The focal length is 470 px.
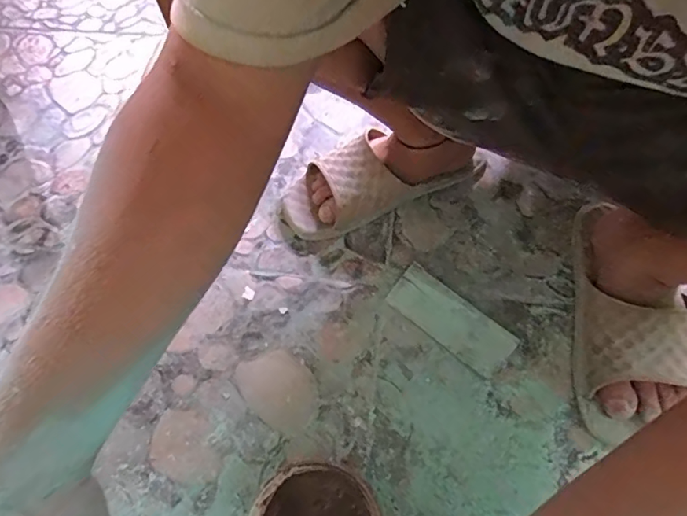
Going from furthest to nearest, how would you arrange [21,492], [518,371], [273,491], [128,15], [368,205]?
[128,15], [368,205], [518,371], [273,491], [21,492]

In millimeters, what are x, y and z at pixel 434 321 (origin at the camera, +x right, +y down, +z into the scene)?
(99, 69, 513)

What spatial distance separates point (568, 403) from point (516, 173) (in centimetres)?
28.9

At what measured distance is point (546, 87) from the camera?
0.332m

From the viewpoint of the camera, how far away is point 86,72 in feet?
2.419

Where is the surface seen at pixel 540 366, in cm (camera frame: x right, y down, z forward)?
(20.6, 11.3, 49.1)

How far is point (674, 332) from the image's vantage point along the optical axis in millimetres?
441

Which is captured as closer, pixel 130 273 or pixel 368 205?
pixel 130 273

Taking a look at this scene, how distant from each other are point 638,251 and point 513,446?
223 mm

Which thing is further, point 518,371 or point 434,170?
point 434,170

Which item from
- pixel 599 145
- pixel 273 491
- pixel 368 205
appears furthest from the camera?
pixel 368 205

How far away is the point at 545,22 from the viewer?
0.839 feet

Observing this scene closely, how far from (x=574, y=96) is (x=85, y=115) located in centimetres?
66.5

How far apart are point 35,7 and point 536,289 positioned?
948mm

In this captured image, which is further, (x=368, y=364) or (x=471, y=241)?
(x=471, y=241)

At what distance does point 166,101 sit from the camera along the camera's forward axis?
0.788 feet

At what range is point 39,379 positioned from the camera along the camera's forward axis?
0.727 feet

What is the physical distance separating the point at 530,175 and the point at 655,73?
1.221 feet

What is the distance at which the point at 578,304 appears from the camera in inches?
20.34

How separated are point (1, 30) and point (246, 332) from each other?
2.363ft

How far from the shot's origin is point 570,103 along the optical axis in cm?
33.1

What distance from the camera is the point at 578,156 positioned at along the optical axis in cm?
35.9

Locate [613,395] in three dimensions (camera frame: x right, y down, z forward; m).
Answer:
(0.257, 0.131, 0.447)
